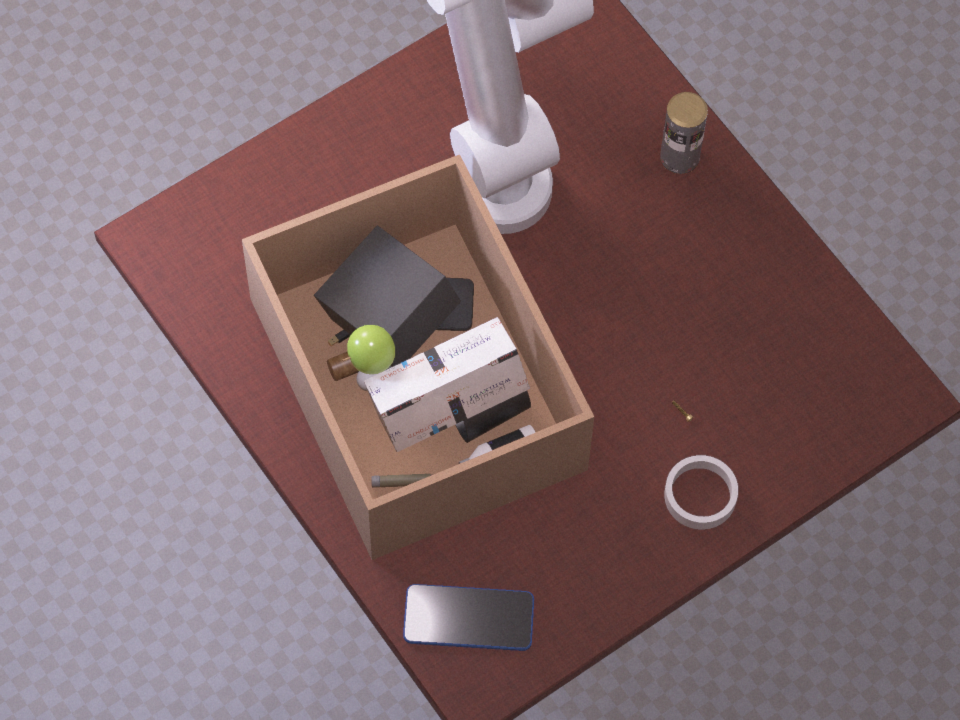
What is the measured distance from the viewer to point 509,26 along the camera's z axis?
3.40 meters

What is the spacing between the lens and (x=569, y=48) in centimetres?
375.0

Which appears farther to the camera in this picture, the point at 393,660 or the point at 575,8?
the point at 393,660

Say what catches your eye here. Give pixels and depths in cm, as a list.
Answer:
- can (683, 132): 356.4 cm
- box (388, 293): 345.6 cm

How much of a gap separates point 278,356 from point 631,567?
53.3 centimetres

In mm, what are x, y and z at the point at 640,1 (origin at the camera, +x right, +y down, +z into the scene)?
(272, -609, 4641)

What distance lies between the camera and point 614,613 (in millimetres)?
3407

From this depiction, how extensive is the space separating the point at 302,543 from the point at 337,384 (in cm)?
74.1

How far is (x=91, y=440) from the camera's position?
429.0cm

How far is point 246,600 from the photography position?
164.62 inches

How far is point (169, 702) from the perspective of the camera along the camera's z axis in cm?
411.2

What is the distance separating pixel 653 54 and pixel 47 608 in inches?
50.16

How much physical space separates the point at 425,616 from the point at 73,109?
4.892 feet

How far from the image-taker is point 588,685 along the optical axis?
4.13 metres

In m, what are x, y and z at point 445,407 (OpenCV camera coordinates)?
(-0.043, 0.059, 3.390)

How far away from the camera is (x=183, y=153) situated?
4508 millimetres

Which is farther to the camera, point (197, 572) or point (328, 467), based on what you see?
point (197, 572)
